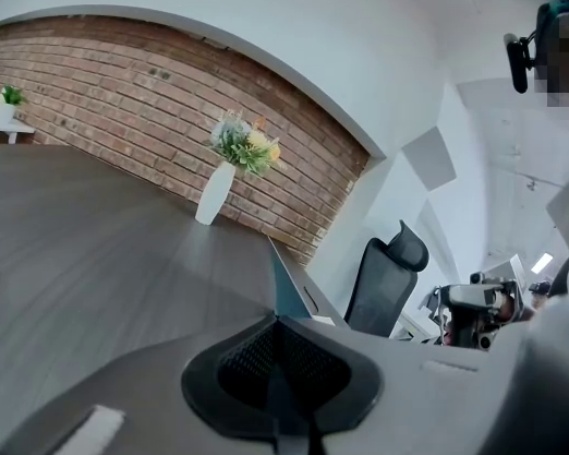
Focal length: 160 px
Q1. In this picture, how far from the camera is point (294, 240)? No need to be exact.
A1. 86 cm.

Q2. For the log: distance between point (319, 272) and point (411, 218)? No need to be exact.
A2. 63 cm.

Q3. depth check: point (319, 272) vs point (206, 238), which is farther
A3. Point (319, 272).

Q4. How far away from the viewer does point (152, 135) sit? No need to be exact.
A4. 51 cm.

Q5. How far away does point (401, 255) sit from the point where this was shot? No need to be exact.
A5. 67 cm.

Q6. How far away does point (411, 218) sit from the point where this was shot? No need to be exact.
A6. 85 cm.

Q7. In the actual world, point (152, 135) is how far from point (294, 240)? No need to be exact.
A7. 82 cm.

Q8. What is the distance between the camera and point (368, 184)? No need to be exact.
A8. 80 cm.

